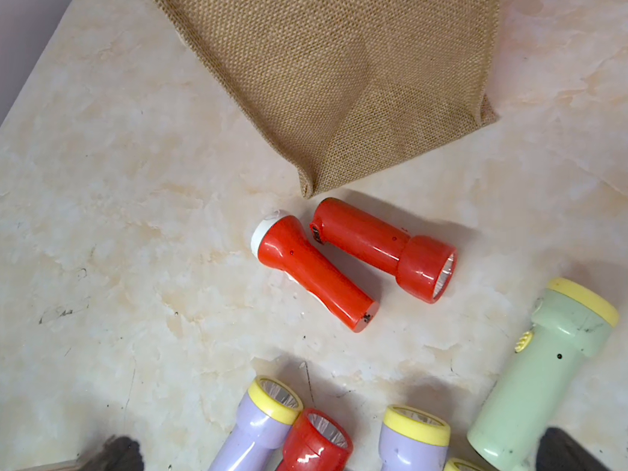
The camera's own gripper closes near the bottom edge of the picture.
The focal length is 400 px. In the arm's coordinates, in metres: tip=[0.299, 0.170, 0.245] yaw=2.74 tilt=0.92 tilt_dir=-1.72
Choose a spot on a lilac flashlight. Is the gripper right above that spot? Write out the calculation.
Lilac flashlight: pixel (270, 405)
Spot straight below the gripper: (431, 434)
Error right in the picture: about -0.115 m
Error up in the picture: about 0.016 m
Picture right, in the arm's axes = (cos(yaw), sin(yaw)) = (cos(2.74), sin(2.74)) = (-0.920, 0.391)
Picture up, in the arm's axes = (-sin(yaw), cos(yaw)) = (-0.391, -0.920)
Move = error right * picture right + error up * picture up = -0.115 * (-0.920, 0.391) + 0.016 * (-0.391, -0.920) = (0.100, -0.060) m
Goal = tip + move = (0.299, 0.170) + (0.100, -0.060) = (0.399, 0.110) m
Distance to move = sqrt(0.100^2 + (-0.060)^2) = 0.117 m
Lined up (within 0.02 m)? 0.117 >= 0.02, so no
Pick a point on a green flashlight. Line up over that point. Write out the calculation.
Green flashlight: pixel (575, 317)
Spot straight below the gripper: (431, 434)
Error right in the picture: about 0.097 m
Error up in the picture: about 0.064 m
Picture right, in the arm's axes = (cos(yaw), sin(yaw)) = (cos(2.74), sin(2.74)) = (-0.920, 0.391)
Picture up, in the arm's axes = (-sin(yaw), cos(yaw)) = (-0.391, -0.920)
Move = error right * picture right + error up * picture up = 0.097 * (-0.920, 0.391) + 0.064 * (-0.391, -0.920) = (-0.114, -0.021) m
Goal = tip + move = (0.299, 0.170) + (-0.114, -0.021) = (0.185, 0.149) m
Distance to move = sqrt((-0.114)^2 + (-0.021)^2) = 0.116 m
Lined up to begin with (within 0.02 m)? 0.116 >= 0.02, so no
